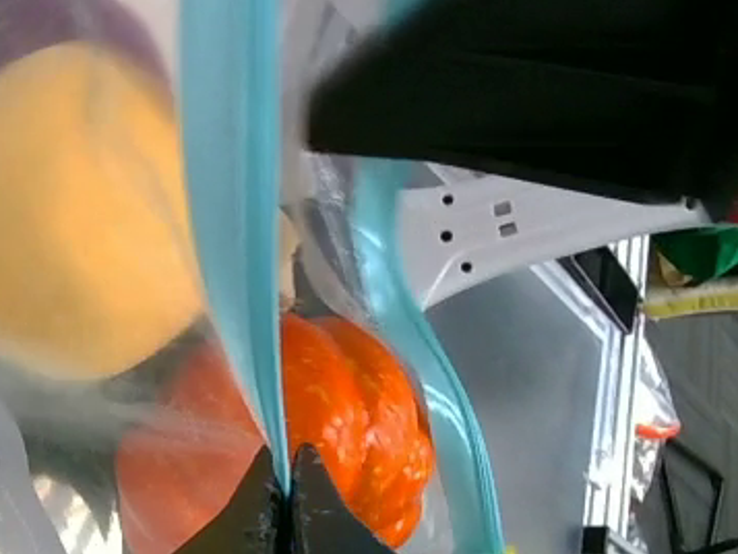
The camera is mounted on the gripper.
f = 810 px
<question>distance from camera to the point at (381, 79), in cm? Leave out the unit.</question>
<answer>16.8</answer>
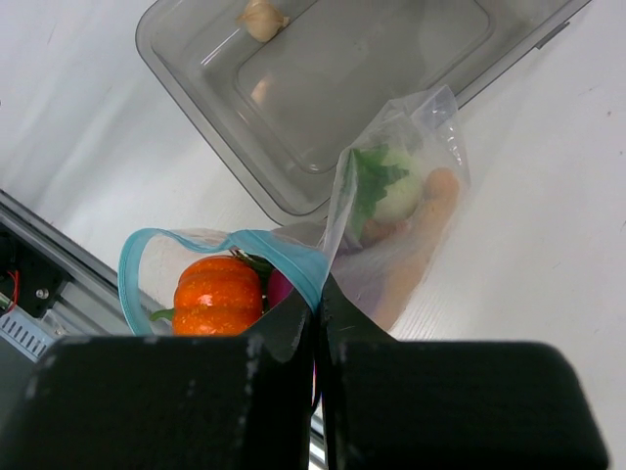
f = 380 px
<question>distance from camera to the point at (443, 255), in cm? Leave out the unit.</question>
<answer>44.2</answer>
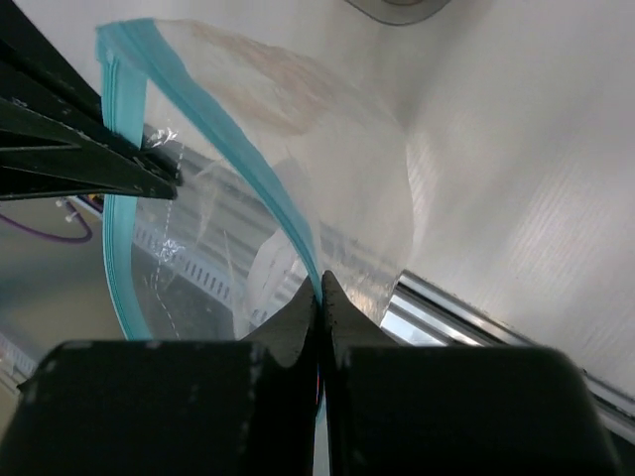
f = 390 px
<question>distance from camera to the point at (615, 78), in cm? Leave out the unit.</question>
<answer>28.6</answer>
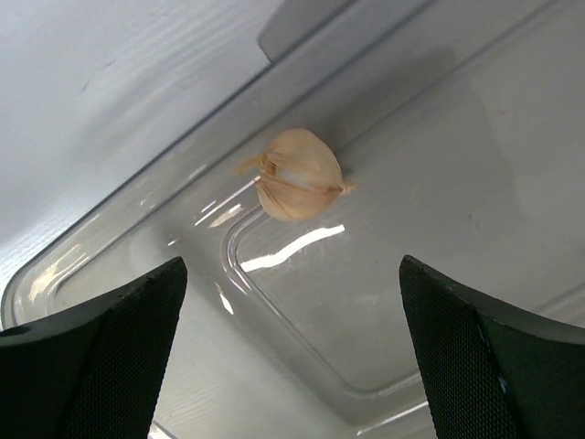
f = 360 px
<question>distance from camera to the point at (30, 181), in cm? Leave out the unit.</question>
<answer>22.9</answer>
